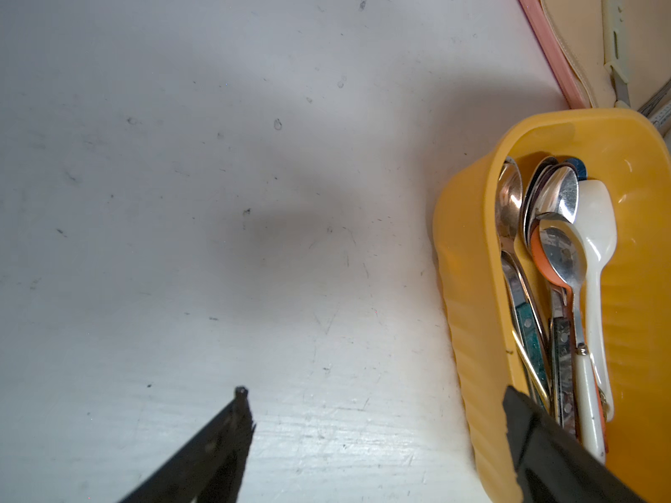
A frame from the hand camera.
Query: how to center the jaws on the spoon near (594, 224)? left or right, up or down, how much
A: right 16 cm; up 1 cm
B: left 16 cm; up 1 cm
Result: A
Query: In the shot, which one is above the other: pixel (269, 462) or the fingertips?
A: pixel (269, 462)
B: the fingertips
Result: B
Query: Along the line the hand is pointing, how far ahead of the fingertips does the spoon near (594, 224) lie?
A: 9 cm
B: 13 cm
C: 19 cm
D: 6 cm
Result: B
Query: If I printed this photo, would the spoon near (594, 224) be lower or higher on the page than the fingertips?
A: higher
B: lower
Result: A
